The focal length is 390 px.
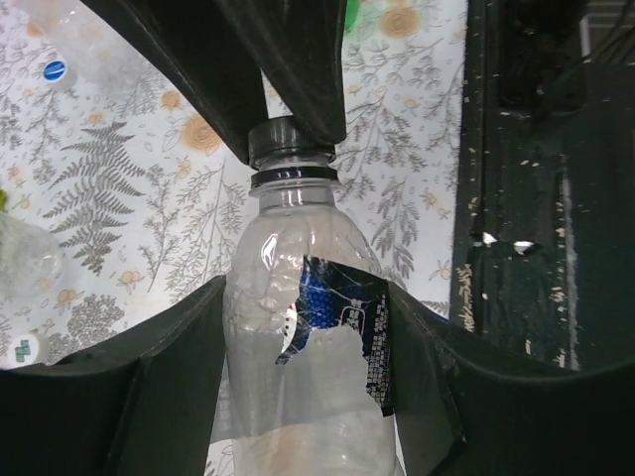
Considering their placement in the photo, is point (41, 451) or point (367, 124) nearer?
point (41, 451)

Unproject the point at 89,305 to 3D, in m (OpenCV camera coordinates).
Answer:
(-0.190, 0.055, 0.333)

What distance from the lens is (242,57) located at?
0.445 feet

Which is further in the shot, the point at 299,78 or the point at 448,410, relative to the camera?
the point at 299,78

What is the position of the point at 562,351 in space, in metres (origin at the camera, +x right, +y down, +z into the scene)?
(0.184, 0.080, 0.281)

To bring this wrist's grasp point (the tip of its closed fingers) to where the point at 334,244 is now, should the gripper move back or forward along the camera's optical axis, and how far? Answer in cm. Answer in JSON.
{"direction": "back", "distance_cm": 3.4}

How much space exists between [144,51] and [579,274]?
12.62 inches

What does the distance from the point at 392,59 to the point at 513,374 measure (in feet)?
1.21

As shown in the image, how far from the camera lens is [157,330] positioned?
9.3 cm

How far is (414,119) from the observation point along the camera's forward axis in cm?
35.0

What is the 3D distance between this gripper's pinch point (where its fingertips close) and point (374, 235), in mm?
182

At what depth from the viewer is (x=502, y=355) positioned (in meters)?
0.08

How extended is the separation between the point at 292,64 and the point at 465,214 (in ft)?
0.83

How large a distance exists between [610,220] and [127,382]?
358mm

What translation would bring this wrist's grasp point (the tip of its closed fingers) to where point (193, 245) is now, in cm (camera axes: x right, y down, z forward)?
(-9.9, -1.5, 18.9)

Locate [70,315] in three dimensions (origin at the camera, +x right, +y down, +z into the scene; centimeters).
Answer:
(-20.6, 6.4, 33.3)

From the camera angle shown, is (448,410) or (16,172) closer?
(448,410)

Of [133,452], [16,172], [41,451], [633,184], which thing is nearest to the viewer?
[41,451]

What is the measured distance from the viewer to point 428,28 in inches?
14.89

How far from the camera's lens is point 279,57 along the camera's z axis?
0.11 m

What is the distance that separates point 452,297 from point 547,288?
0.07 metres

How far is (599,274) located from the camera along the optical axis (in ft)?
0.95

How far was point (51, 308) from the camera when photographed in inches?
13.26

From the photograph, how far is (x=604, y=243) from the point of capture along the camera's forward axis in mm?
297

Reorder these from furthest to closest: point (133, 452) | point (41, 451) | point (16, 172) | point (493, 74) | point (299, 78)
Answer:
1. point (16, 172)
2. point (493, 74)
3. point (299, 78)
4. point (133, 452)
5. point (41, 451)

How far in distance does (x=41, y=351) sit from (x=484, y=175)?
0.40 metres

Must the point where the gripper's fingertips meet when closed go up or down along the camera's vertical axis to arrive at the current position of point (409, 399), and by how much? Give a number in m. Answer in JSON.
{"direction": "down", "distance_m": 0.026}
